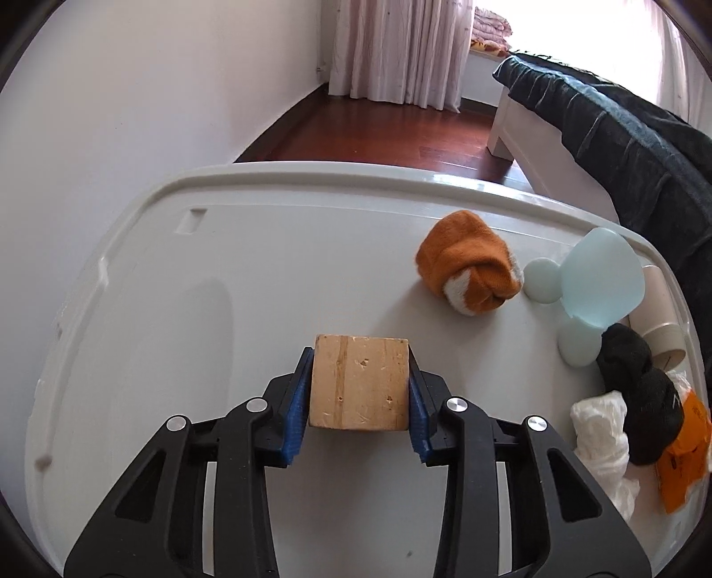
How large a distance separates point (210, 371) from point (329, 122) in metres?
1.38

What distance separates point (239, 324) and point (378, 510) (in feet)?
0.38

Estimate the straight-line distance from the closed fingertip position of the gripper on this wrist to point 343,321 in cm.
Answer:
2.2

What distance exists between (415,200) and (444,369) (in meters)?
0.13

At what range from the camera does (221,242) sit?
170mm

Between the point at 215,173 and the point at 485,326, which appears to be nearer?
the point at 485,326

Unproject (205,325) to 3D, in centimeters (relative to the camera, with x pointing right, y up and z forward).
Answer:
(-8.5, -2.0, 13.5)

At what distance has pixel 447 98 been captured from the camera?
132.9cm

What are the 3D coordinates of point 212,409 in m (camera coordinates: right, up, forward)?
(-0.071, -0.058, 0.109)

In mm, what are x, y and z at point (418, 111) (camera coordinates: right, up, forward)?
(359, 1052, 1345)

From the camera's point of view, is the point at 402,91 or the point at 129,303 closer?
the point at 129,303

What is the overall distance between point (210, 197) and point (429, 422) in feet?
0.74

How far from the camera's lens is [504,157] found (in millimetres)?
1004

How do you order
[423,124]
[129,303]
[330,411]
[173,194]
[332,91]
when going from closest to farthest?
1. [330,411]
2. [129,303]
3. [173,194]
4. [423,124]
5. [332,91]

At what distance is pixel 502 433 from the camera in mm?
66

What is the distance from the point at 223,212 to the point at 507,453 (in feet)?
0.73

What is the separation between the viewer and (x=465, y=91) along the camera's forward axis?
133.1 cm

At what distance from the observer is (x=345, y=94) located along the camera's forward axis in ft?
4.57

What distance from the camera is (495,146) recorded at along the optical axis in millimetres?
980

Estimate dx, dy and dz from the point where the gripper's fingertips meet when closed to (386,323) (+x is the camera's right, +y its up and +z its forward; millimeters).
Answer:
(15, 17, 11)

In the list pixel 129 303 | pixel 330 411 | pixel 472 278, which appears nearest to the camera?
pixel 330 411

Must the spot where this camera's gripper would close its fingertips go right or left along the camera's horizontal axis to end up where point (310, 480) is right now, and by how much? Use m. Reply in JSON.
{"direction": "left", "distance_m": 0.020}

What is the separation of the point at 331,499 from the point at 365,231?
155mm

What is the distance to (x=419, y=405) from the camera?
0.08m

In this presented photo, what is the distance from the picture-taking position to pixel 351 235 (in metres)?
0.18

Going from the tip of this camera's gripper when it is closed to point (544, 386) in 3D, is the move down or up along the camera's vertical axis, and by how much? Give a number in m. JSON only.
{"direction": "down", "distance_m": 0.020}

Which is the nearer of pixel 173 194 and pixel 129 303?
pixel 129 303
